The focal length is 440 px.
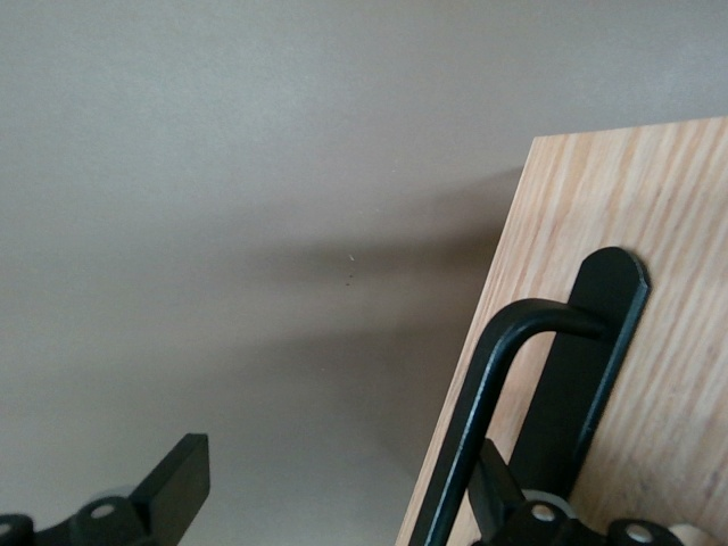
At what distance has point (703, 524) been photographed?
111 mm

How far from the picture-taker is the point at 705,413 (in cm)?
11.5

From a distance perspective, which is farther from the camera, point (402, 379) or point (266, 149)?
point (402, 379)

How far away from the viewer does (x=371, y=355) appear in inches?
15.77

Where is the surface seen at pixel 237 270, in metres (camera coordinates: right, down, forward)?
(-0.107, -0.008, 0.364)

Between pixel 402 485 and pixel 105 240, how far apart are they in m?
0.352

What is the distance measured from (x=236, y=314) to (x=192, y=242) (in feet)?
0.225

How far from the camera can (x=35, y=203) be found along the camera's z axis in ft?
1.080

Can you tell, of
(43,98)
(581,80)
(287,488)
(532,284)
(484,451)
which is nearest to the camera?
(484,451)

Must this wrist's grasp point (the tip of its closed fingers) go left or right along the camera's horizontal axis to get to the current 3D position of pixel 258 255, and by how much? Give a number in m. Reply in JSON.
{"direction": "left", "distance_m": 0.077}

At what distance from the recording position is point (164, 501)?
115mm

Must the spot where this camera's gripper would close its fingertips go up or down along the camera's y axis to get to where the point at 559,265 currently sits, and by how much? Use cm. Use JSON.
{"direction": "up", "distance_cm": 5.8}

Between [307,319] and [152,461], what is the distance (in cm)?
19.3

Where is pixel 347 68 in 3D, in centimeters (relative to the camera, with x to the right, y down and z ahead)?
(-1.5, -16.1, 33.6)

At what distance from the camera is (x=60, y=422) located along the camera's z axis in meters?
0.374

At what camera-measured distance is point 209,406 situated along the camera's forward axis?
1.282 feet

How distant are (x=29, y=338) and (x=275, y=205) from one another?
22.6 centimetres

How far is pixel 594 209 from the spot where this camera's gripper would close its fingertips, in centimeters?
12.7

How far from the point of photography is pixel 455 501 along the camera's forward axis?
0.435ft

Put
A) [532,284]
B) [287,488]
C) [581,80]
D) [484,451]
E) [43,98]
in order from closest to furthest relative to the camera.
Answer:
[484,451] → [532,284] → [43,98] → [581,80] → [287,488]

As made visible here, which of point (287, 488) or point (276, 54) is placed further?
point (287, 488)

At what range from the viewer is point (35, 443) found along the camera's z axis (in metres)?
0.376

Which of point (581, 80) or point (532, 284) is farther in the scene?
point (581, 80)

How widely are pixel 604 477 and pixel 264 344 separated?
0.971ft

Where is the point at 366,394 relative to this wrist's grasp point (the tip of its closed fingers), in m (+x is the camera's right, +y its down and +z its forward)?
(0.012, 0.054, 0.247)

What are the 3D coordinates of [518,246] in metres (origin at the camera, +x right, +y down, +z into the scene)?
(0.071, -0.016, 0.209)

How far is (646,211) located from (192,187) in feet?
1.002
